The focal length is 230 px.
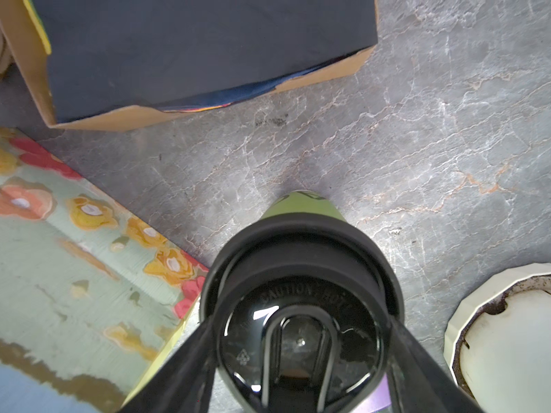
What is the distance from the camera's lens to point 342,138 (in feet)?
0.623

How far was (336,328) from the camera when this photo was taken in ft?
0.279

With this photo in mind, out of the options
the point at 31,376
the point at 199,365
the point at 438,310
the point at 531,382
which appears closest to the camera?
the point at 199,365

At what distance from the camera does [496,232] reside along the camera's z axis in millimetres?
192

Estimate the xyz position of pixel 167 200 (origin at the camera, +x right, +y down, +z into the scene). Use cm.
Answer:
(-9.8, -0.5, 22.7)

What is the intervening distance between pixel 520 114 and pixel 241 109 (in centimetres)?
22.9

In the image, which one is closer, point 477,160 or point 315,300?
point 315,300

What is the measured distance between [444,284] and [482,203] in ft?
0.260

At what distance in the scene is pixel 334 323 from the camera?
0.084m

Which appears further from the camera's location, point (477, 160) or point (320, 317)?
point (477, 160)

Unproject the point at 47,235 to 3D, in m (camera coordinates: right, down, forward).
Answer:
(-0.149, 0.018, 0.171)

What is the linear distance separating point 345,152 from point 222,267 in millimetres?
142

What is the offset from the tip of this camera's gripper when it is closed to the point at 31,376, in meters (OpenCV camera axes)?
(-0.116, 0.022, 0.022)

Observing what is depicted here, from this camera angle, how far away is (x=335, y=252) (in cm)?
8.5

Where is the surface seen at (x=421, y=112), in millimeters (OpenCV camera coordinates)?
(120, -73, 176)

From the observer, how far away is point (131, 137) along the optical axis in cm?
21.6

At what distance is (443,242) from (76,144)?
342mm

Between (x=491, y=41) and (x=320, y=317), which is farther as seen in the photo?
(x=491, y=41)

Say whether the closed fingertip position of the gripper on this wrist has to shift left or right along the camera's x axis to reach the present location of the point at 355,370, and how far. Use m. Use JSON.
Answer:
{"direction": "right", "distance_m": 0.023}

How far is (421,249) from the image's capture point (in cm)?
20.5

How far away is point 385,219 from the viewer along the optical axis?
0.664 ft

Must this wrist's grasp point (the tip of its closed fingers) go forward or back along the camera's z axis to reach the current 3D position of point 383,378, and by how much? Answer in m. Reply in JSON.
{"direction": "back", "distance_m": 0.025}

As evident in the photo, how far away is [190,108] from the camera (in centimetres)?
16.3

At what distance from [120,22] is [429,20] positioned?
0.690 feet

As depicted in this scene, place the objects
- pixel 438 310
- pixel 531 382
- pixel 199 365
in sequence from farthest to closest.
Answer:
pixel 438 310
pixel 531 382
pixel 199 365

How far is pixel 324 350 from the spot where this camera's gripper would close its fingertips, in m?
0.013

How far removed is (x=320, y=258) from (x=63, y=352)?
139mm
